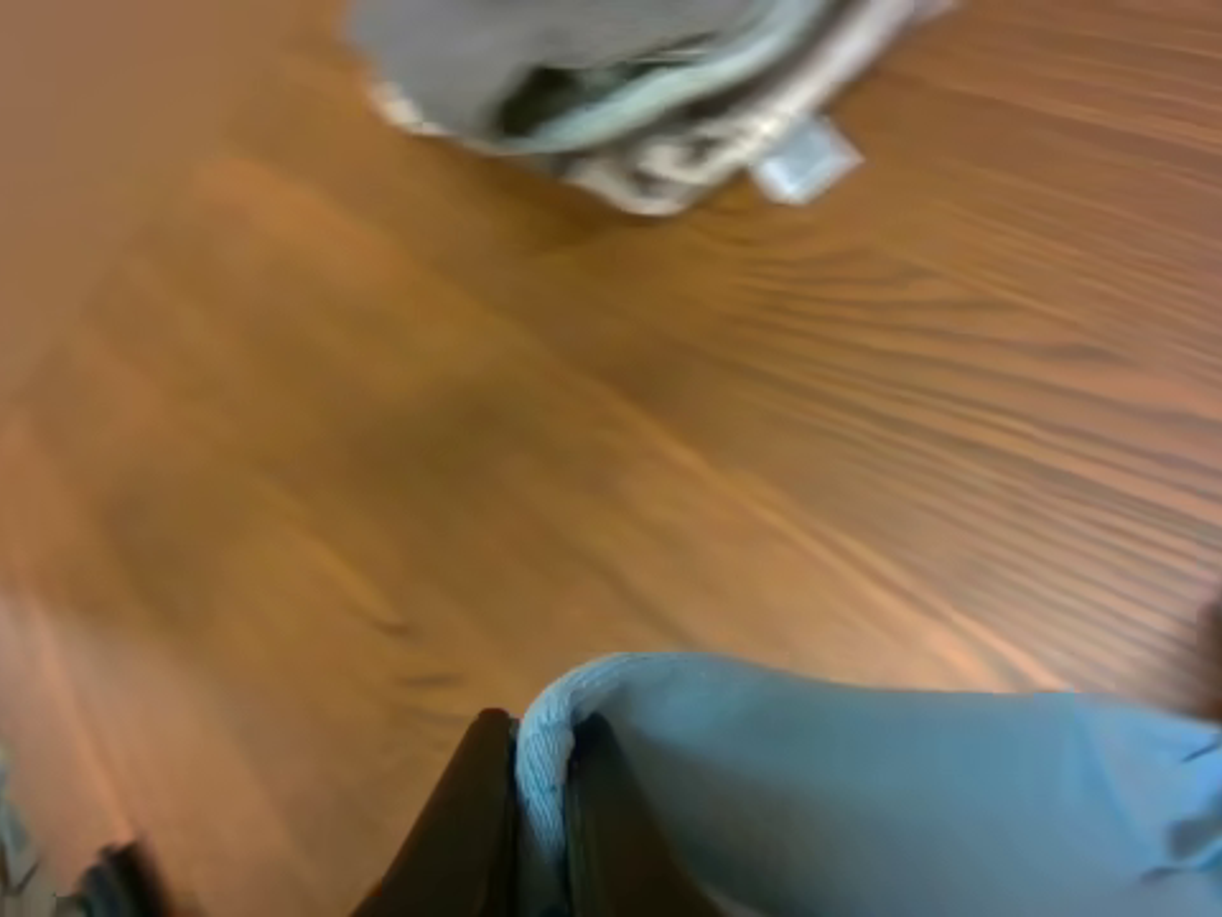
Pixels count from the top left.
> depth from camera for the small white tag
Approximately 41.1 centimeters
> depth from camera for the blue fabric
Approximately 27.9 centimeters
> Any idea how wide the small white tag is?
Approximately 4.4 centimeters
